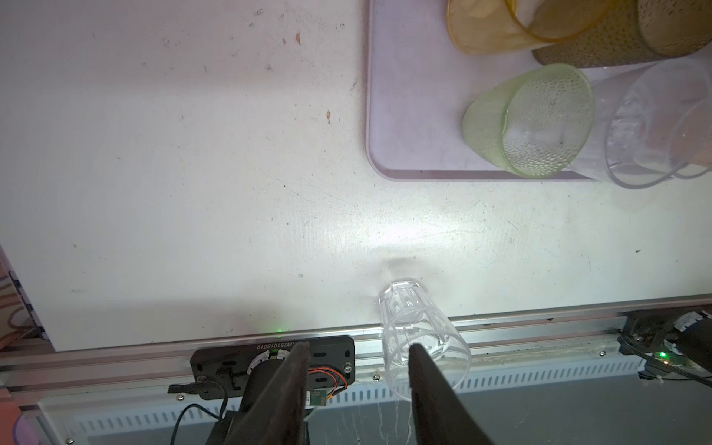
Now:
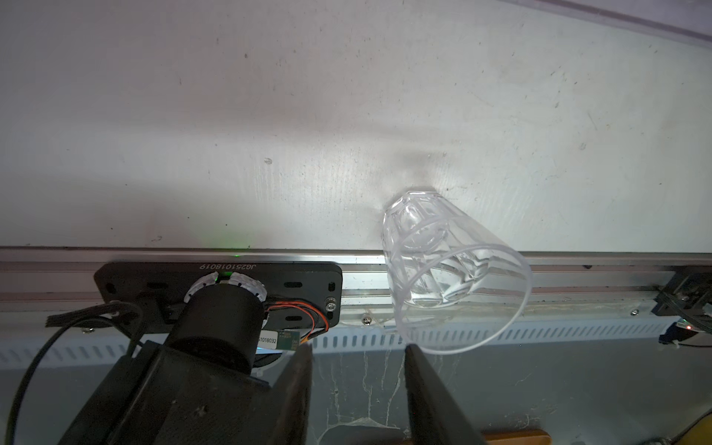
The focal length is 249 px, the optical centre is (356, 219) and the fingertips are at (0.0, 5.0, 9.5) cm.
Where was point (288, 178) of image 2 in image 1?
[313, 284]
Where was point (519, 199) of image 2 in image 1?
[475, 278]
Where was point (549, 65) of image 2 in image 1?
[472, 200]
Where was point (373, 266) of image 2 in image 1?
[376, 335]
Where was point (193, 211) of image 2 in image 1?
[253, 311]
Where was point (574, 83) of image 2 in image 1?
[492, 207]
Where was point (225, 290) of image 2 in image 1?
[274, 363]
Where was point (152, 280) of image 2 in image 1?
[225, 360]
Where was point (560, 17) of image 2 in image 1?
[471, 177]
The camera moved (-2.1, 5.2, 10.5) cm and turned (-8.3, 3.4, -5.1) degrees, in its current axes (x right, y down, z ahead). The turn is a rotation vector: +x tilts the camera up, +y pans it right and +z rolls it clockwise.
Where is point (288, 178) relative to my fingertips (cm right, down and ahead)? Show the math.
Match in image 1: (313, 284)
Lens distortion: small, but non-square pixels can throw off triangulation
Depth by eye ≈ 18.9 cm
Right of the camera ≈ -5.2 cm
Down from the camera ≈ -2.9 cm
Offset = (right, down, depth) - fingertips = (-5.2, -2.9, 18.9) - (0.0, 5.0, 9.5) = (-5.2, -7.9, 9.4) cm
Would the fingertips close on that exact spot? no
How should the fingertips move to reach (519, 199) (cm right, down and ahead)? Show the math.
Match in image 1: (475, 278)
Lens distortion: small
Without the rotation = (475, 278) rotated by (8.3, -3.4, 5.1) degrees = (451, 249)
Shift in x = 451 - 519 = -68 px
Pixels from centre = 451 - 356 = 95 px
Depth = (focal length × move right - pixels from centre × move ahead) / shift = (249 × (-2.1) - 95 × 10.5) / (-68) = (-522.9 - 997.5) / (-68) = -1520.4 / (-68) = 22.4 cm
Right of the camera ≈ 14.6 cm
Down from the camera ≈ -1.6 cm
Offset = (right, down, depth) - fingertips = (14.6, -1.6, 22.4) - (0.0, 5.0, 9.5) = (14.6, -6.6, 12.9) cm
Would the fingertips close on that exact spot? no
